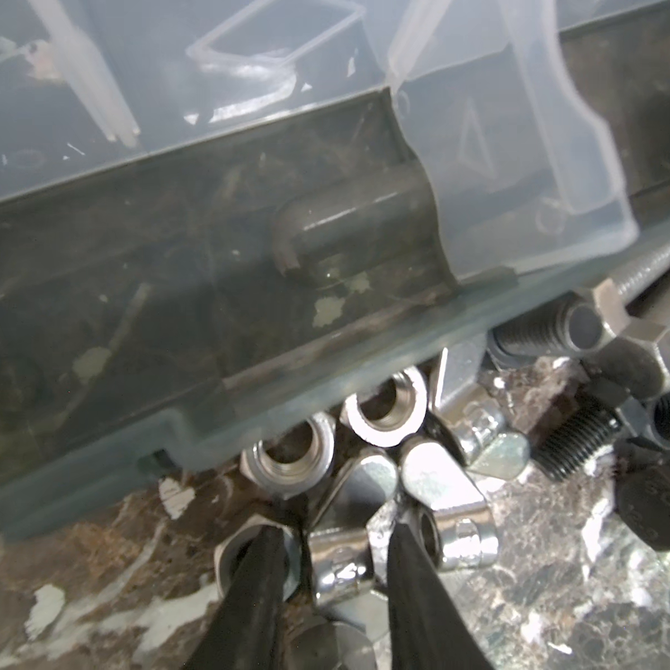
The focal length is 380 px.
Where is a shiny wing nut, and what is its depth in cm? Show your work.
Position in the image: (459, 534)
Opposite edges: (419, 513), (479, 491)
Span in the image = √((479 − 419)² + (513 − 491)²) = 64 px
Physical span ≈ 1.7 cm
Depth = focal length × physical span / span in the image = 380 × 1.7 / 64 = 10.1 cm
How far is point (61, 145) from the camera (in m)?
0.08
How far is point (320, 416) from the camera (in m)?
0.10
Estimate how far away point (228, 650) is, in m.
0.06
